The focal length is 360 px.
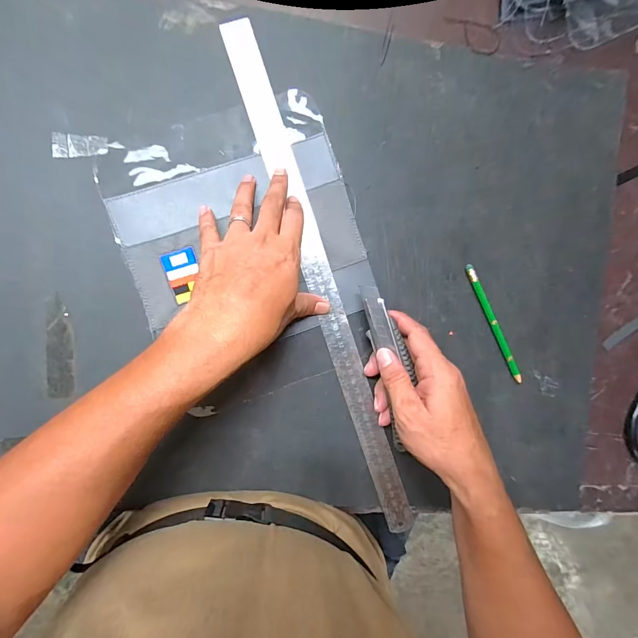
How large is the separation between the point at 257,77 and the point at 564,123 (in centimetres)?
32.3

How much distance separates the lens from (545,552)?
1.311 m

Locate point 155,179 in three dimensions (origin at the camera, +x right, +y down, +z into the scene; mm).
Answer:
(-155, -130, 337)

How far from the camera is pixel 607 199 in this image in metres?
0.400

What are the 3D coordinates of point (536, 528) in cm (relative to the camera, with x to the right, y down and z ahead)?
(81.0, 78.3, 131.4)

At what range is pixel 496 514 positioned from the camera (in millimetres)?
276

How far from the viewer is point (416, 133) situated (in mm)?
374

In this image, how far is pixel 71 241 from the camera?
32.2cm

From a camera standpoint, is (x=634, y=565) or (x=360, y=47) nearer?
(x=360, y=47)

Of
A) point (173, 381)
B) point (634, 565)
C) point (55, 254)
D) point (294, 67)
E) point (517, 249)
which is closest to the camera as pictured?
point (173, 381)

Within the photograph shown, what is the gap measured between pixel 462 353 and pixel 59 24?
1.621 ft

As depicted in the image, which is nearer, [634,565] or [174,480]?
[174,480]

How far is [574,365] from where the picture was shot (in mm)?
401

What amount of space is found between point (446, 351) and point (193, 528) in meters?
0.294

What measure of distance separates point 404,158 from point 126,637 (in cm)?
44.4

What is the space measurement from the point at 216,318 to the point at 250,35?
28.4 centimetres

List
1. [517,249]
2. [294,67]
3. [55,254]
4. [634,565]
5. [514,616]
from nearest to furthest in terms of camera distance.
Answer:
1. [514,616]
2. [55,254]
3. [294,67]
4. [517,249]
5. [634,565]

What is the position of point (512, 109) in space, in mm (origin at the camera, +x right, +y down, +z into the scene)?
(202, -218, 390)

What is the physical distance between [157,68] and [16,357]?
29.8 cm

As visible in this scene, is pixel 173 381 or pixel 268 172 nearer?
pixel 173 381

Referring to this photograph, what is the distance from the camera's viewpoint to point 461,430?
282mm

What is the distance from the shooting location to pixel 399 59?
37.0 centimetres

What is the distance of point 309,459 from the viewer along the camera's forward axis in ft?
1.189
